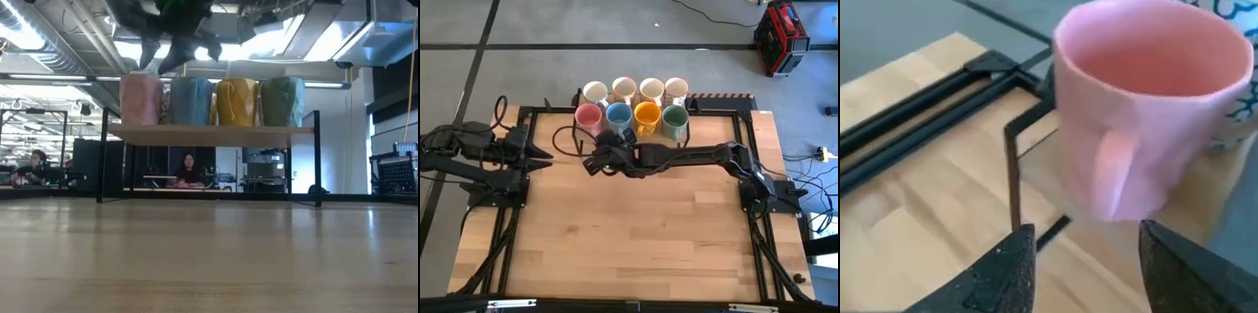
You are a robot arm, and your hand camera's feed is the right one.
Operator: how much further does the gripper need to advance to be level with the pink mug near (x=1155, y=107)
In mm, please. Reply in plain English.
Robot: The approach-axis offset between the TCP and the pink mug near (x=1155, y=107) is 43 millimetres.
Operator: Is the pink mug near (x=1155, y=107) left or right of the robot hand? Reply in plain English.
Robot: To center on the pink mug near (x=1155, y=107), the arm must translate right.
